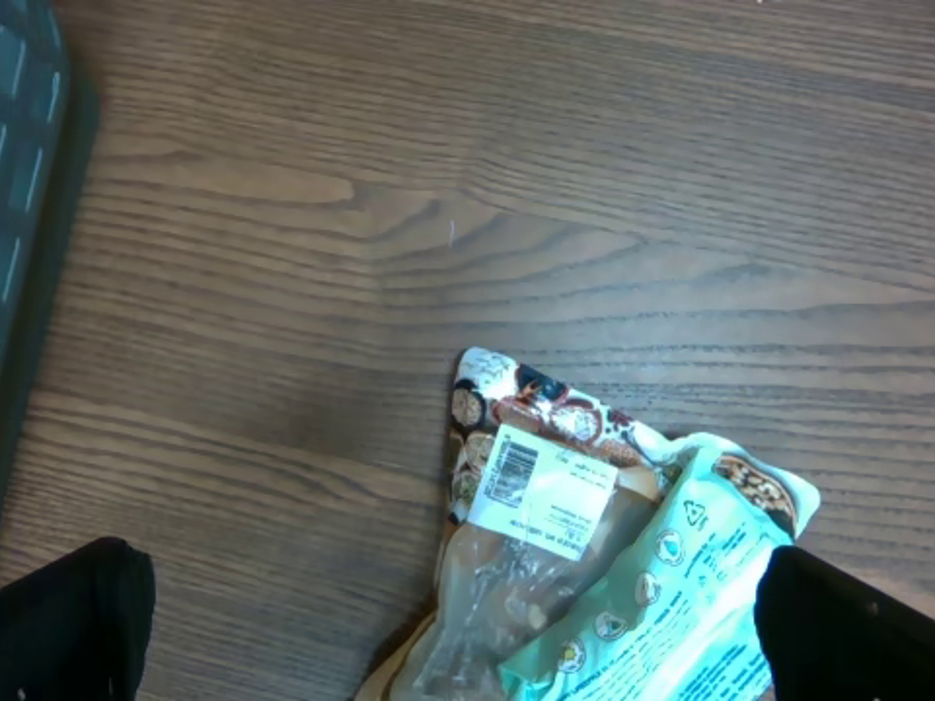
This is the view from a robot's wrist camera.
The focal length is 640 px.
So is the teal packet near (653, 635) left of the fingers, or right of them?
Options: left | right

right

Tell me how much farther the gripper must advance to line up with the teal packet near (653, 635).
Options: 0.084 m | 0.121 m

0.084 m

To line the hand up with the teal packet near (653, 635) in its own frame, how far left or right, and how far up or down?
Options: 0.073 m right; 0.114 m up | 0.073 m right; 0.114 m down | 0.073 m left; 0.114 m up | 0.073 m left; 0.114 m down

0.073 m right; 0.114 m down

